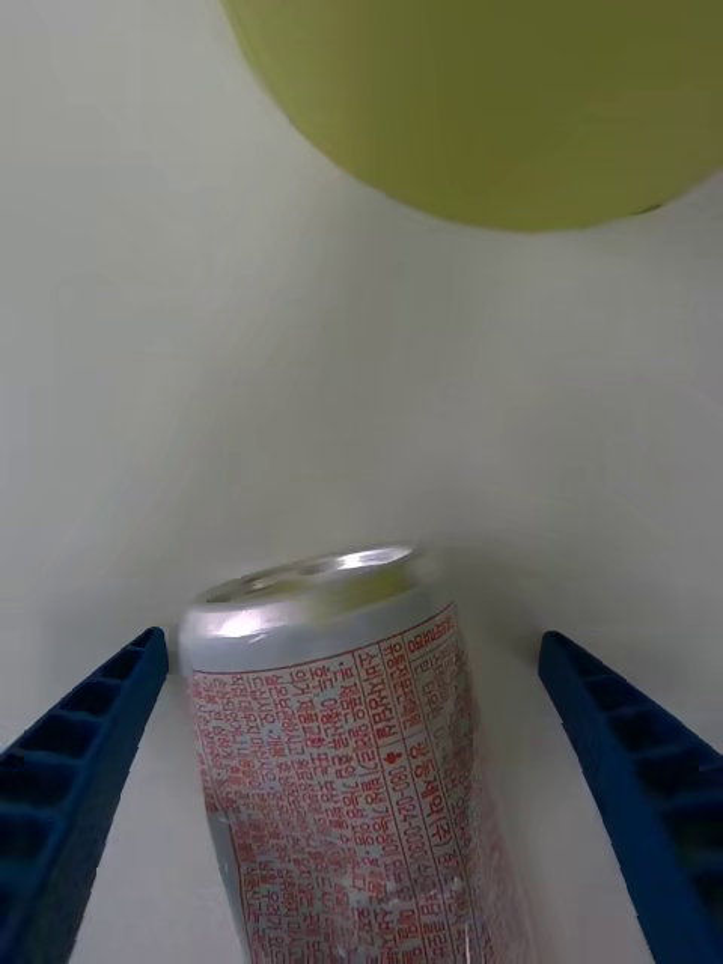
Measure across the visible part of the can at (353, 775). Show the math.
Physical size ~ 4.9 cm
Endpoints: (206, 809), (480, 747)
Size in the image = sqrt((480 - 206)**2 + (809 - 747)**2) = 281 px
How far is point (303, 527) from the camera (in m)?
0.142
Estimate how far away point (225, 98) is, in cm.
14.3
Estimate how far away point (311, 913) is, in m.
0.095
